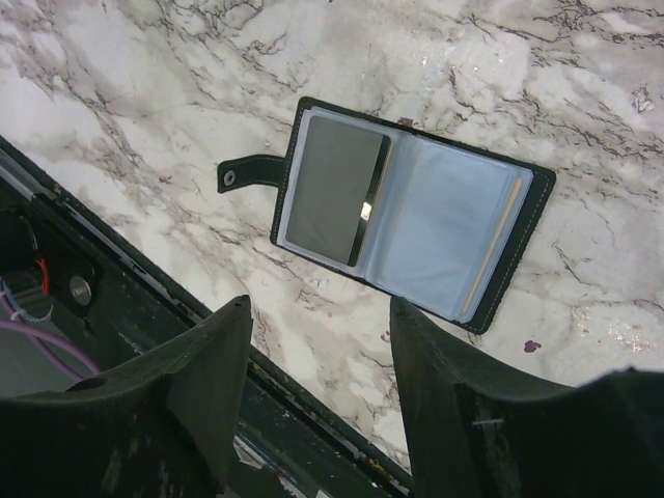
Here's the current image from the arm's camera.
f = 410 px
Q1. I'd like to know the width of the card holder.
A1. ~0.103 m

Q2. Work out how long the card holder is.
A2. ~0.157 m

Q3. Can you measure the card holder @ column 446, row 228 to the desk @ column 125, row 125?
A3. ~0.271 m

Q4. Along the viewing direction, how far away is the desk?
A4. ~0.330 m

